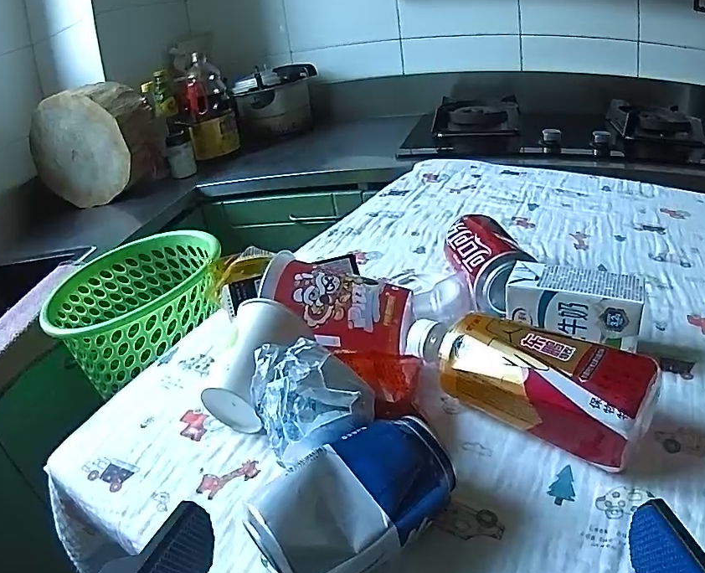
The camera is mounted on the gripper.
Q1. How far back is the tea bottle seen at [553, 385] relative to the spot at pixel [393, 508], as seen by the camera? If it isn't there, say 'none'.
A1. approx. 40 millimetres

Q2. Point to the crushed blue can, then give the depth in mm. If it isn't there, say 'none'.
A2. [361, 503], 245 millimetres

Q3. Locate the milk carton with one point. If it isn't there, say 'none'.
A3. [578, 306]

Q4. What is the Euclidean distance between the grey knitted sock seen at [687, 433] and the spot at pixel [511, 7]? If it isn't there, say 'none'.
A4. none

